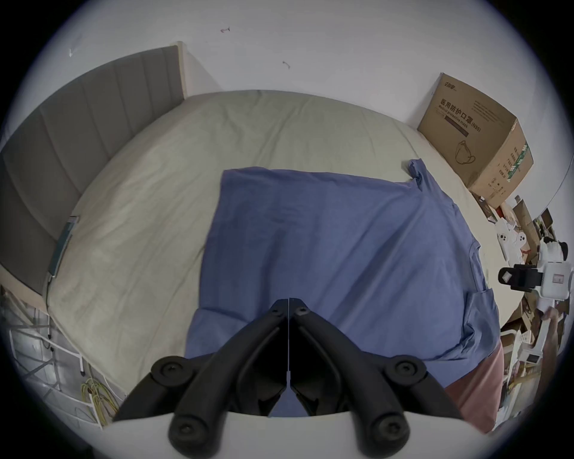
Query: For this photo, is point (156, 218) or point (343, 115) closer to the camera?
Result: Point (156, 218).
Query: Point (188, 212) is less than 100 mm from camera, true?
Result: No.
Query: How far does the camera sit from point (185, 174)? Use mm. A rough figure will do.
Result: Roughly 284 mm.
Query: Judging from the image, how far is point (188, 212) from point (156, 169)? Use mm. A rough figure will do.
Result: Roughly 184 mm.
Query: Checking: how far is point (185, 174) from point (237, 177)? Use mm. A rough figure will do.
Result: Roughly 110 mm.
Query: Depth check: which is nearer the camera, point (204, 105) or point (156, 169)?
Result: Point (156, 169).
Query: Distance from camera to point (237, 177): does it exceed 400 mm?
Result: No.
